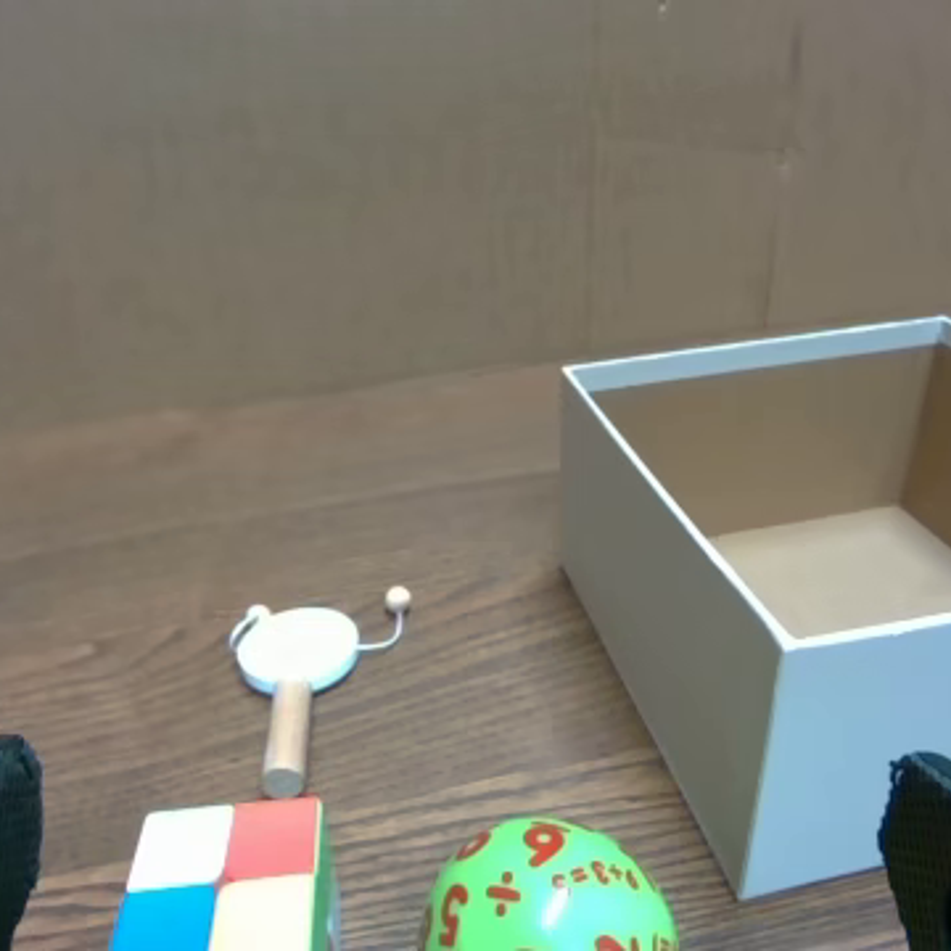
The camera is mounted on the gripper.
**Question:** Should a stitched panorama frame go on the left or right edge to reveal more space on the wooden handle's side of the gripper?
**Answer:** Left.

**Question:** Splitting the image down the middle, would the left piece hold less or more of the wooden handle than the right piece?
**Answer:** More.

